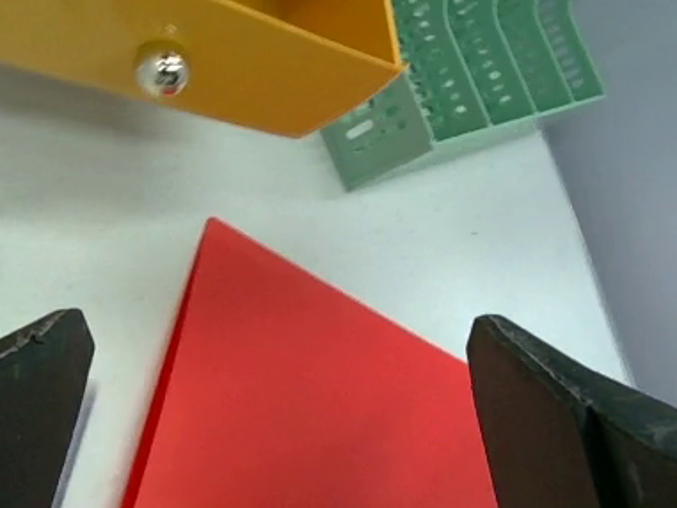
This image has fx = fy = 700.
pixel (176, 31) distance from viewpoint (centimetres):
27
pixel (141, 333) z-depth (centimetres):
39
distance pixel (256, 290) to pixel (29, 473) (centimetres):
33
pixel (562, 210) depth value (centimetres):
77
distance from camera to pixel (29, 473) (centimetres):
12
